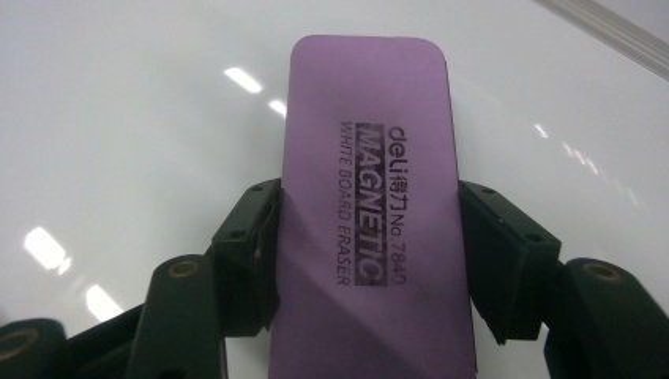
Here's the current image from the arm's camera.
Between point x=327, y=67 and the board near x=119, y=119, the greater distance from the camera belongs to the board near x=119, y=119.
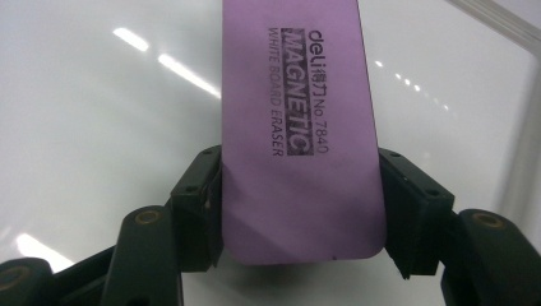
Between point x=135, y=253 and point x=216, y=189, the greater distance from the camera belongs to point x=216, y=189.
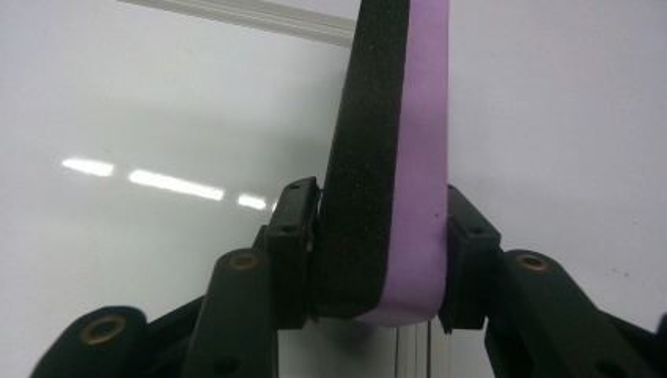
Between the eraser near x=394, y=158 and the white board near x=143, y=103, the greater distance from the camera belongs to the white board.
